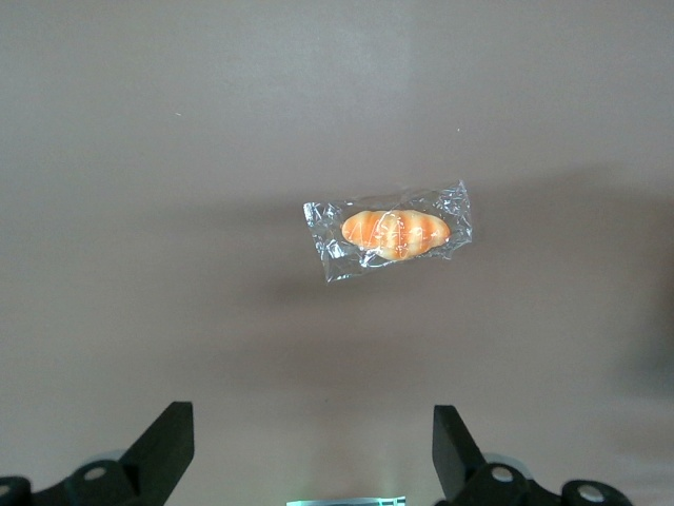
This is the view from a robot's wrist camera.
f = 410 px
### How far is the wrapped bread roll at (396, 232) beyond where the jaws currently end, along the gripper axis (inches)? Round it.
About 13 inches.

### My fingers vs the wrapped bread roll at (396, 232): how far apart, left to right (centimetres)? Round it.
About 8 centimetres right, I think.

